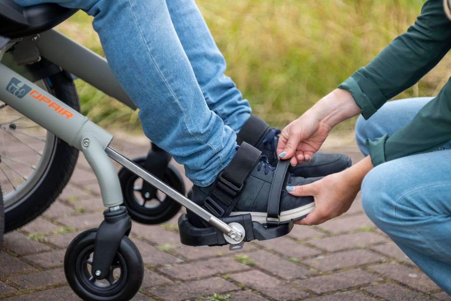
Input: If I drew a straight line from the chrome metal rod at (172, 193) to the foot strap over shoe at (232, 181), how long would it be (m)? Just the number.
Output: 0.13
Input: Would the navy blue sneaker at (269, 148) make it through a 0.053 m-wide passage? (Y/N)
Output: N
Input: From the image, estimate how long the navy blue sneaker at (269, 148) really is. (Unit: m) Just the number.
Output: 0.26
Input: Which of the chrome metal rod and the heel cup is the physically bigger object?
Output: chrome metal rod
